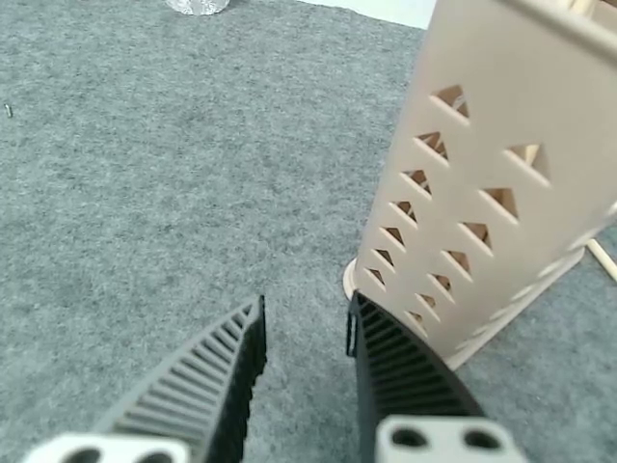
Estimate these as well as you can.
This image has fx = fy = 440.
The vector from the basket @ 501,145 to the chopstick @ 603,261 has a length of 7.1 in.
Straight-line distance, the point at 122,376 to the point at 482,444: 5.4 in.
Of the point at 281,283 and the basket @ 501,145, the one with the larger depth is the point at 281,283.
